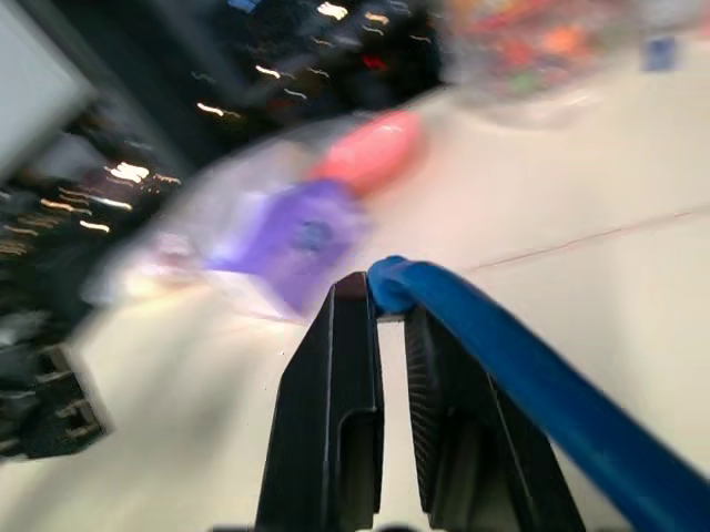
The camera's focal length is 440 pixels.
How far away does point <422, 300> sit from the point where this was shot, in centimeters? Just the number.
6.8

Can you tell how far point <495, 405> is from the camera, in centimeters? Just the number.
6.2

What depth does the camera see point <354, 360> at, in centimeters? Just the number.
6.8

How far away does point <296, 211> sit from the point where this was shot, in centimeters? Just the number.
37.3

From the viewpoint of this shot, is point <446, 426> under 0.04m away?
no

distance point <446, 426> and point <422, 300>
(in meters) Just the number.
0.018

